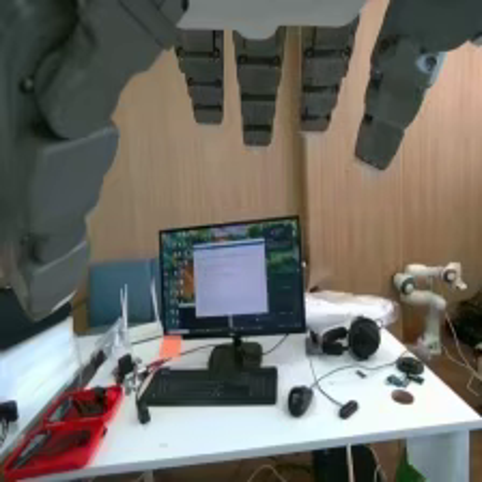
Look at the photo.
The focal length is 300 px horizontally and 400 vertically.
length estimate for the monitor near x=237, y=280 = 53.2 centimetres
